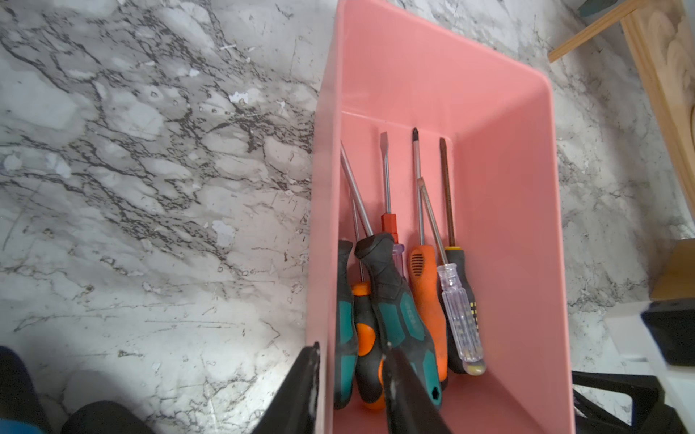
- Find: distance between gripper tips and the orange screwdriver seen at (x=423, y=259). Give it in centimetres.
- 10.8 cm
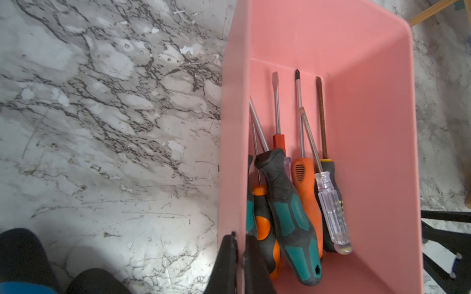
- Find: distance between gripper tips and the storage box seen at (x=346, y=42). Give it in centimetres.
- 18.9 cm
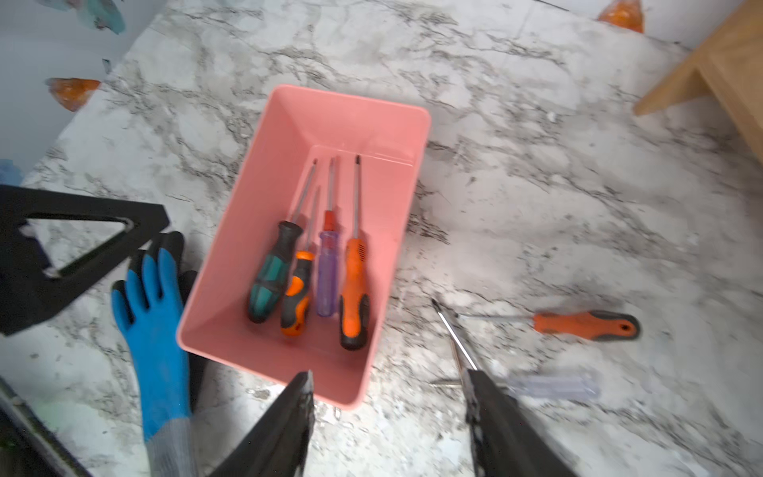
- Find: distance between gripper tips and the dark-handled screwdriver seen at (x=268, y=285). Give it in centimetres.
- 19.8 cm
